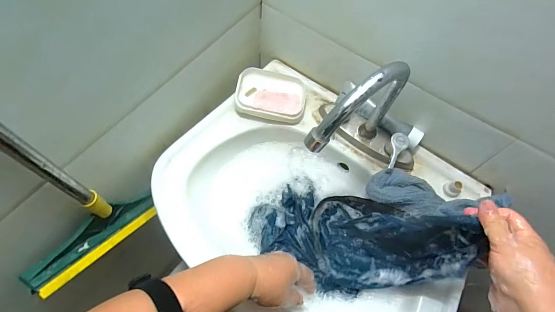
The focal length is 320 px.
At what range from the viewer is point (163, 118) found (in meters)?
0.49

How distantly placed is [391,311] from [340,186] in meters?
0.21

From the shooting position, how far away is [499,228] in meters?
0.32

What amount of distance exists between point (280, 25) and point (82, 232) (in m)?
0.44

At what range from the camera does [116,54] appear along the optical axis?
0.37 m

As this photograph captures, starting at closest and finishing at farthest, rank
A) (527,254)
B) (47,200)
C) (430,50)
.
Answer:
(527,254) < (47,200) < (430,50)

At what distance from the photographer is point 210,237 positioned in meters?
0.50

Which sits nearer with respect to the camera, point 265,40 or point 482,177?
point 482,177

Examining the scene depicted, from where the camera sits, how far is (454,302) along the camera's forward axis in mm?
453

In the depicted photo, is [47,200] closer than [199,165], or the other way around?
[47,200]

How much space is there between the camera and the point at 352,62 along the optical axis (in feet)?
1.68

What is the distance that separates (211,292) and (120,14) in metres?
0.31

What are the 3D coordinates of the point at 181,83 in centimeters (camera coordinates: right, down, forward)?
(-14.3, -10.9, 48.2)

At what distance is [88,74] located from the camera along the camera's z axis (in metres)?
0.35

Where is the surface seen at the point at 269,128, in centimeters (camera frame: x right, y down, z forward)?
(-1.5, -4.8, 57.2)

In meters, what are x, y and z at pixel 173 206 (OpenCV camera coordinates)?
(-0.157, 0.077, 0.490)

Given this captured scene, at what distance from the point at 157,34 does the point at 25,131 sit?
0.18m

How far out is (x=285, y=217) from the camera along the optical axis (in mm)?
551

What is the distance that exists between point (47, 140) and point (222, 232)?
0.27 metres

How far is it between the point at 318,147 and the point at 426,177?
0.930 ft

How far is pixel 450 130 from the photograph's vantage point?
19.57 inches

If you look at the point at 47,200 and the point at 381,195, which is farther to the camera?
the point at 381,195

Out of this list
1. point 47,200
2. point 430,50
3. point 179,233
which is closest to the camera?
point 47,200
